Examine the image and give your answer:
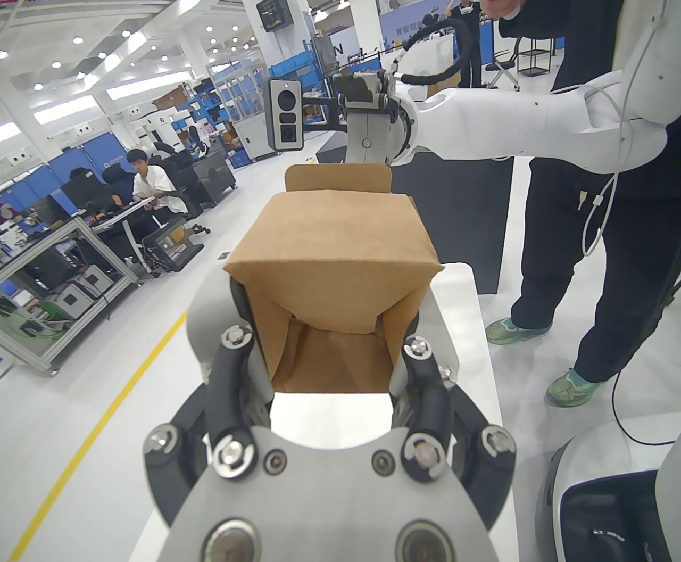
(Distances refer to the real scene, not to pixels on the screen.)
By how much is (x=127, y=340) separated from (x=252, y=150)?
4459 millimetres

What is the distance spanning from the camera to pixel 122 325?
2274 millimetres

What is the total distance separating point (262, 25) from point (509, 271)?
6182 mm

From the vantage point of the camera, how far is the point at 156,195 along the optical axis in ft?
8.718

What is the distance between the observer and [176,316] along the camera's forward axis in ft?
6.830

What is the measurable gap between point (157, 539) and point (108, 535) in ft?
3.847

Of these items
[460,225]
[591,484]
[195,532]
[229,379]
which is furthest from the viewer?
[460,225]

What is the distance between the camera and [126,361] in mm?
1877

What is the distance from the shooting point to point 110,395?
1664mm

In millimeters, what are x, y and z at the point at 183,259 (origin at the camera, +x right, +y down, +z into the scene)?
(-1634, -276, 2755)

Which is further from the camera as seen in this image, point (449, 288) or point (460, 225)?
point (460, 225)

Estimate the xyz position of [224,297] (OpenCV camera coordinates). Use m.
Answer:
(-0.042, 0.005, 0.097)

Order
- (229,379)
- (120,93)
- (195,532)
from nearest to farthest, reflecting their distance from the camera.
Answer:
(195,532) → (229,379) → (120,93)

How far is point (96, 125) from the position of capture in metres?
5.131

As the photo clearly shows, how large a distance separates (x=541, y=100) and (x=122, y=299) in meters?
3.516

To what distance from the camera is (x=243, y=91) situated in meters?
4.607

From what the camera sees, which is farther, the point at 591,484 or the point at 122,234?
the point at 122,234

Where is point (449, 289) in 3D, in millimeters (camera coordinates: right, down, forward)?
(278, 12, 599)

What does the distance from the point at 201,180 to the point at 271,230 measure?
4.401 metres

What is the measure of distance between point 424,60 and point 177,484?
111.8 centimetres

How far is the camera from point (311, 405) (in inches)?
19.93

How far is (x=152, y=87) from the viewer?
5.591 meters

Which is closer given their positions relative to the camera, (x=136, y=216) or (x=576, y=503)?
(x=576, y=503)
